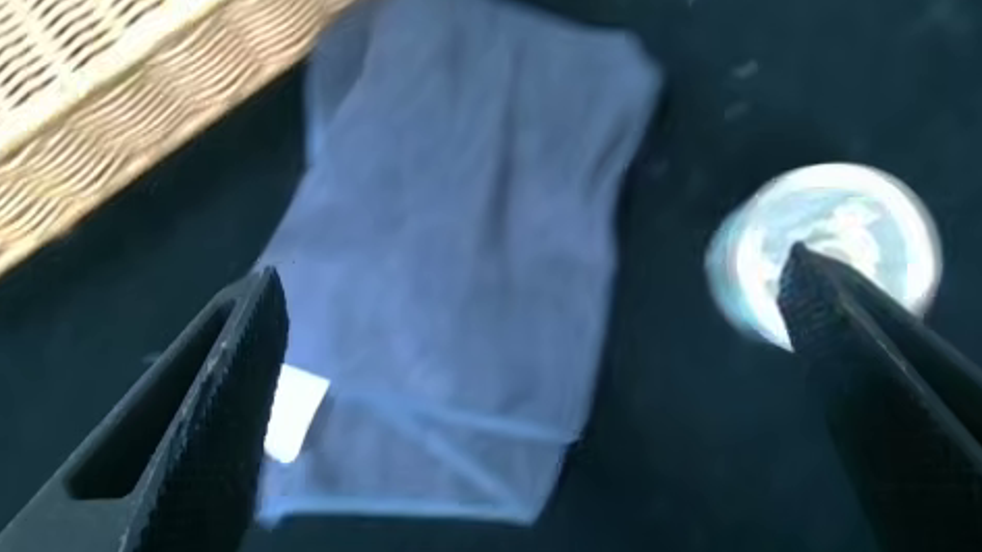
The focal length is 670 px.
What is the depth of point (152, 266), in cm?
27.3
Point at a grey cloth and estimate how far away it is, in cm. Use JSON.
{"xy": [480, 100], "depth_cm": 24.9}
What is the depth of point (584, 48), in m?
0.253
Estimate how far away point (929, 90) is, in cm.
26.1
